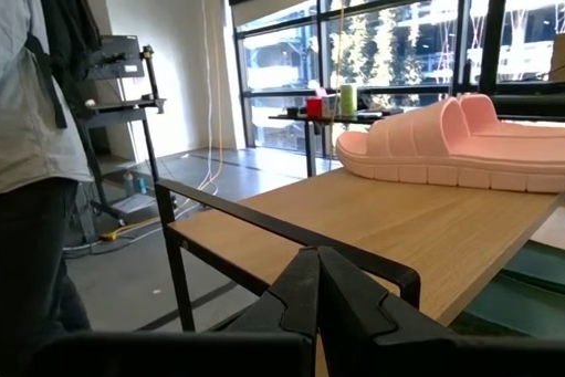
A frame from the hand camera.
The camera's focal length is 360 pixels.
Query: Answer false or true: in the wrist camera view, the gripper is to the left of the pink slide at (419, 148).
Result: true
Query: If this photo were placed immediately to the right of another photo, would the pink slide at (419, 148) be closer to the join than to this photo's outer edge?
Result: no
